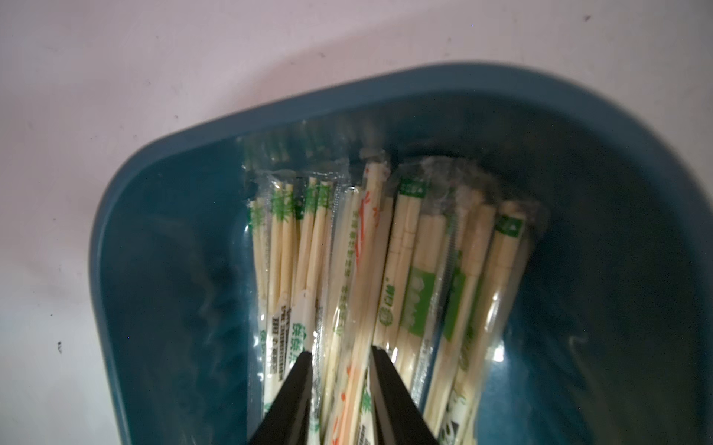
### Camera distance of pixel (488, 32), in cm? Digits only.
10

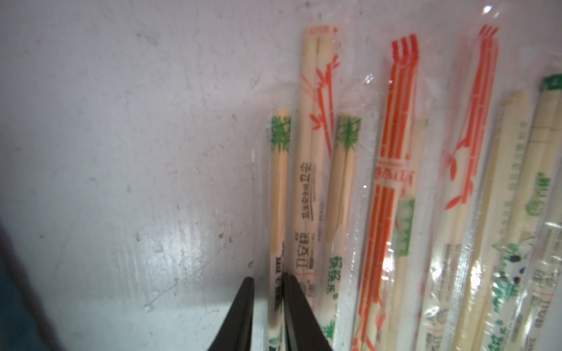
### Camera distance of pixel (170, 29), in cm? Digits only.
7

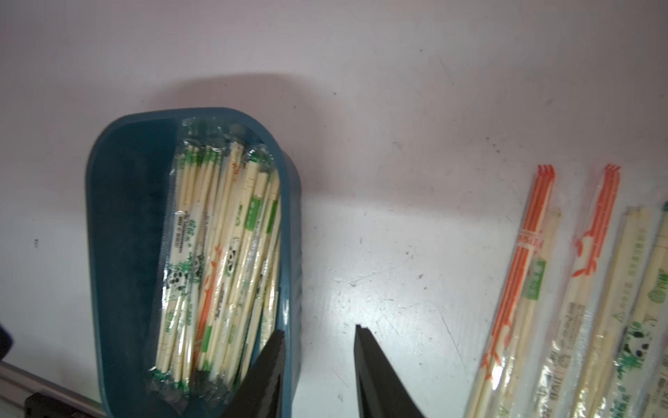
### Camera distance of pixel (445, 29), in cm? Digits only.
17

